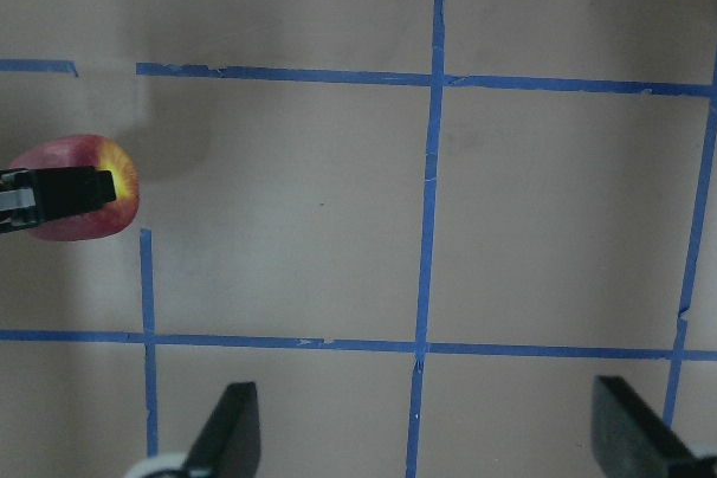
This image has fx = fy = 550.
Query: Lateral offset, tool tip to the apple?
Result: left: 21.0 cm
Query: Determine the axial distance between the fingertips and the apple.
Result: about 22.8 cm
